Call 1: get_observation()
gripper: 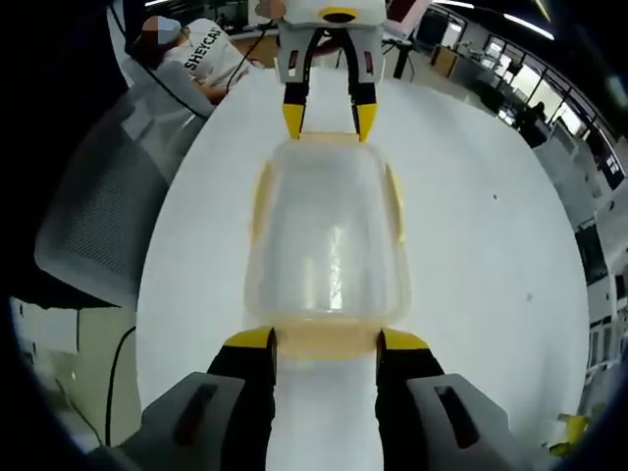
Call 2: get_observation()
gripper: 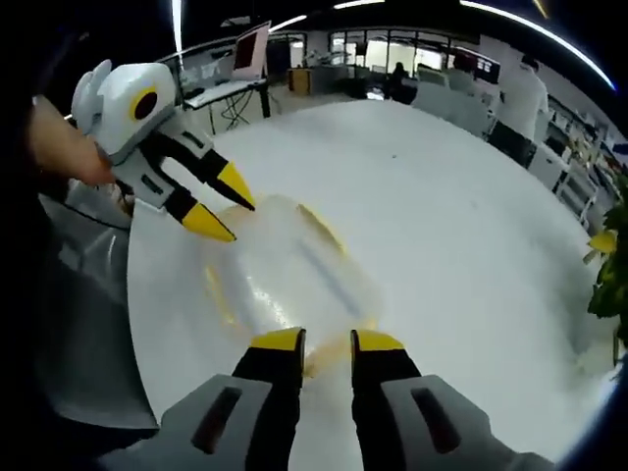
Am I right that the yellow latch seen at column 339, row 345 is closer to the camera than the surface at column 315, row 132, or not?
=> Yes
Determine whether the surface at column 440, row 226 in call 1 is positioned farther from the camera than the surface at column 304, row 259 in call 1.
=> Yes
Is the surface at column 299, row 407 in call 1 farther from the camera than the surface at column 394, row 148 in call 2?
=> No
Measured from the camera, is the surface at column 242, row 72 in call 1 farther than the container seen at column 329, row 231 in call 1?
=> Yes
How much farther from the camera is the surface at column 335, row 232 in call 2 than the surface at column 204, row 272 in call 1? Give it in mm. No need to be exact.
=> 72 mm
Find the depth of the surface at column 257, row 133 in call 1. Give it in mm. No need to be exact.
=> Approximately 316 mm
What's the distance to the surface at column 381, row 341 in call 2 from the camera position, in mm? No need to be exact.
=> Approximately 93 mm
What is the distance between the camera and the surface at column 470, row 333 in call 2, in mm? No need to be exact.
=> Approximately 179 mm
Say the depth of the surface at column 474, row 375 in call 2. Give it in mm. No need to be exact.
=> Approximately 146 mm
